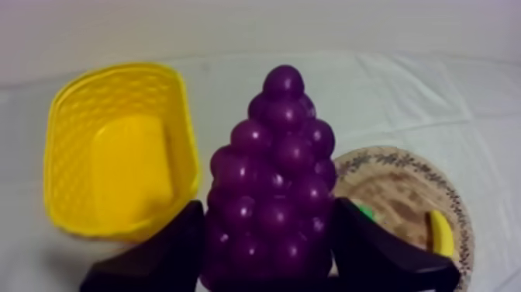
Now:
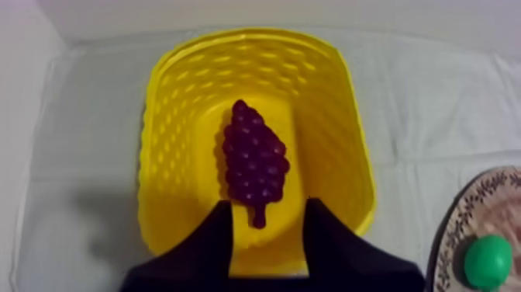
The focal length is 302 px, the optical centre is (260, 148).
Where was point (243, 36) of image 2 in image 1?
[113, 71]
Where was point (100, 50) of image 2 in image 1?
[24, 91]
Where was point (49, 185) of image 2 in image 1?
out of view
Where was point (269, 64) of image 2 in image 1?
[136, 89]
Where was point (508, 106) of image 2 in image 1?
[375, 94]
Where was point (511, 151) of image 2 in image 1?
[378, 133]
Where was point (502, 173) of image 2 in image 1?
[365, 153]
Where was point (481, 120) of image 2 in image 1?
[343, 110]
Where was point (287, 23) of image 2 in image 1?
[163, 55]
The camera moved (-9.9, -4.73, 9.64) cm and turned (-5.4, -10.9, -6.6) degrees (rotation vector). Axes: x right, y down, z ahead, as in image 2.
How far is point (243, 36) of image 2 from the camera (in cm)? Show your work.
In image 1: (113, 71)
Lens distortion: too large to triangulate
Depth ≈ 29.7 cm
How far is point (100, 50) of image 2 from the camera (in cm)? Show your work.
In image 1: (24, 91)
Lens distortion: too large to triangulate
Depth ≈ 43.2 cm
